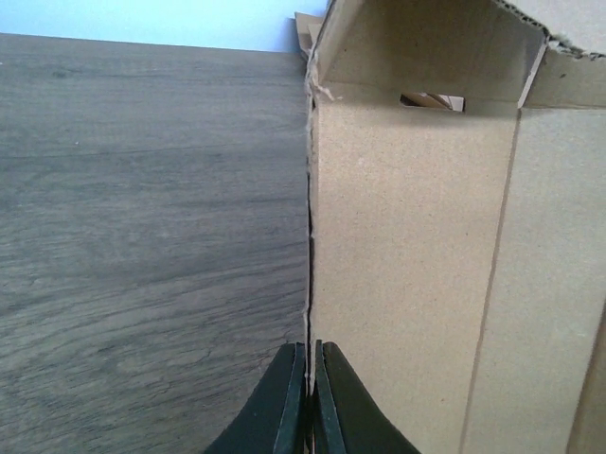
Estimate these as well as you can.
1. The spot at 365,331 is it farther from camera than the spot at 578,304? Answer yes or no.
No
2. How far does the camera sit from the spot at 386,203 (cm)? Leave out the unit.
14.2
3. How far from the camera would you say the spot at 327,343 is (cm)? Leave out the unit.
8.9
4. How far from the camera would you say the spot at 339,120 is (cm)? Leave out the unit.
12.9
